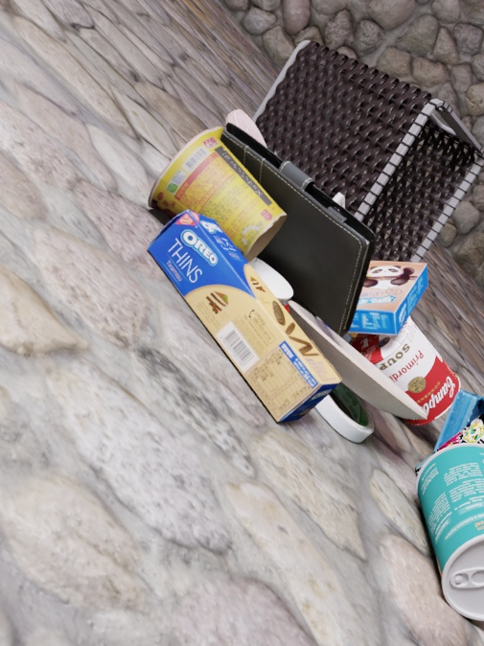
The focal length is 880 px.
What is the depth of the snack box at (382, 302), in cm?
104.6
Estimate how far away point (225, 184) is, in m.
0.828
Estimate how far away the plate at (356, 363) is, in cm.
91.6
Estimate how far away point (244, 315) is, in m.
0.767
